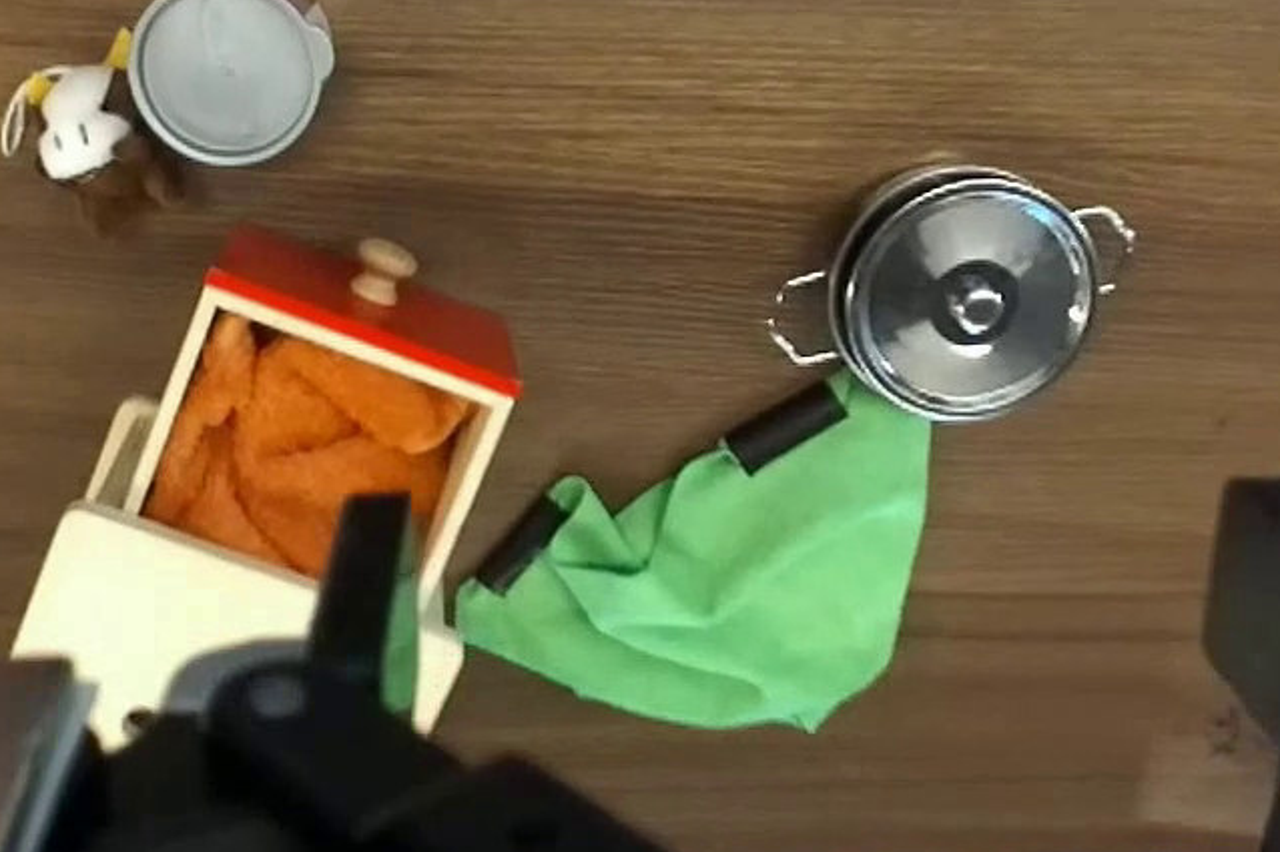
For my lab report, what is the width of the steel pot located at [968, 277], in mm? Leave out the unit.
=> 104
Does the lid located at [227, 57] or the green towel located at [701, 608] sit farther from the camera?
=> green towel
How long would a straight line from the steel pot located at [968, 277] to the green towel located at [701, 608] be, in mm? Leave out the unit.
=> 178
